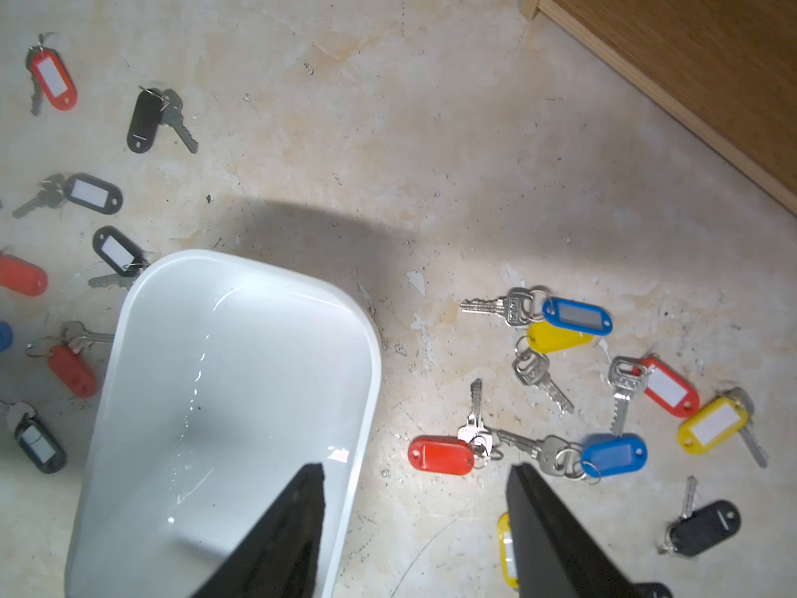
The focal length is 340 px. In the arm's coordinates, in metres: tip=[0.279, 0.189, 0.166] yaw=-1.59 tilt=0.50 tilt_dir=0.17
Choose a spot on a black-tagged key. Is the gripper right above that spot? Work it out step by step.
Black-tagged key: at (117, 250)
Where the gripper would land: (423, 373)
Error right in the image: about -0.252 m
Error up in the image: about 0.087 m
Image right, in the arm's axes = (cos(yaw), sin(yaw)) = (cos(-1.59), sin(-1.59)) = (-0.019, -1.000)
Image up, in the arm's axes = (-sin(yaw), cos(yaw)) = (1.000, -0.019)
Move = error right * image right + error up * image up = -0.252 * (-0.019, -1.000) + 0.087 * (1.000, -0.019) = (0.092, 0.250) m
New position = tip + move = (0.279, 0.189) + (0.092, 0.250) = (0.371, 0.439) m
Distance to move = sqrt(0.092^2 + 0.250^2) = 0.266 m
Lined up (within 0.02 m)? 0.266 >= 0.02, so no
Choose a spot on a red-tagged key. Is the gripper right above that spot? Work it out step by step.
Red-tagged key: at (436, 453)
Where the gripper would land: (423, 373)
Error right in the image: about 0.010 m
Error up in the image: about -0.055 m
Image right, in the arm's axes = (cos(yaw), sin(yaw)) = (cos(-1.59), sin(-1.59)) = (-0.019, -1.000)
Image up, in the arm's axes = (-sin(yaw), cos(yaw)) = (1.000, -0.019)
Move = error right * image right + error up * image up = 0.010 * (-0.019, -1.000) + (-0.055) * (1.000, -0.019) = (-0.055, -0.009) m
New position = tip + move = (0.279, 0.189) + (-0.055, -0.009) = (0.224, 0.180) m
Distance to move = sqrt((-0.055)^2 + (-0.009)^2) = 0.056 m
Lined up (within 0.02 m)? 0.056 >= 0.02, so no
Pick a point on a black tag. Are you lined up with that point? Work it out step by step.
Black tag: at (150, 104)
Where the gripper would land: (423, 373)
Error right in the image: about -0.223 m
Error up in the image: about 0.198 m
Image right, in the arm's axes = (cos(yaw), sin(yaw)) = (cos(-1.59), sin(-1.59)) = (-0.019, -1.000)
Image up, in the arm's axes = (-sin(yaw), cos(yaw)) = (1.000, -0.019)
Move = error right * image right + error up * image up = -0.223 * (-0.019, -1.000) + 0.198 * (1.000, -0.019) = (0.202, 0.219) m
New position = tip + move = (0.279, 0.189) + (0.202, 0.219) = (0.481, 0.408) m
Distance to move = sqrt(0.202^2 + 0.219^2) = 0.298 m
Lined up (within 0.02 m)? 0.298 >= 0.02, so no
